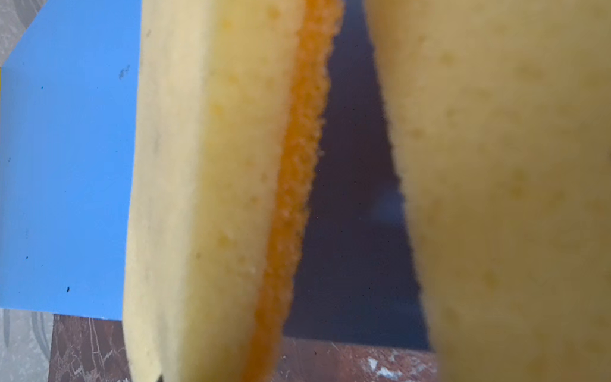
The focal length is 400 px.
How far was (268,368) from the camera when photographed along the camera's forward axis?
0.265 feet

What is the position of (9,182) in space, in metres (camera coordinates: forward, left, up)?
(0.277, 0.237, 0.005)

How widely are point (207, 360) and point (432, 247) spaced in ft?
0.144

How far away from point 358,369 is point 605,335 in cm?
21.9

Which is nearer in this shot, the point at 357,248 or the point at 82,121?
the point at 357,248

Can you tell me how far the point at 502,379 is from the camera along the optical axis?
0.070m

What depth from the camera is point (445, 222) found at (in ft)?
0.241

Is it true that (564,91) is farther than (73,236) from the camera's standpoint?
No

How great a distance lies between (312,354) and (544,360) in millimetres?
233

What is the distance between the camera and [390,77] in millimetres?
78

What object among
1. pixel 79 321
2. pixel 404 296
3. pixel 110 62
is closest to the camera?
pixel 404 296

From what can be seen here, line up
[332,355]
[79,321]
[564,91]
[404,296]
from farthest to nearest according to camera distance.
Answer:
1. [79,321]
2. [332,355]
3. [404,296]
4. [564,91]

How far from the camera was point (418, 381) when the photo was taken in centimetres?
24.7

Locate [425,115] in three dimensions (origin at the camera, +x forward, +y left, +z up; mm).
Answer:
(75, -19, 12)

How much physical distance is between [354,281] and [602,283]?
50 mm

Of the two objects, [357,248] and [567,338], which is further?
[357,248]

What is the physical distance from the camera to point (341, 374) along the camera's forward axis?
0.272 m

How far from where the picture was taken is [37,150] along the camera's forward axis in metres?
0.241

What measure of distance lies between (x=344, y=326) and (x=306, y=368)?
0.650ft

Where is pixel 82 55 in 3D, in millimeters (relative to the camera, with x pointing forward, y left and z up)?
(204, 127, 73)

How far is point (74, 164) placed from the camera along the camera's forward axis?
20.6 cm

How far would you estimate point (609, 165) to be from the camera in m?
0.063

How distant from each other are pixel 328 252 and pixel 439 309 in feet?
0.127
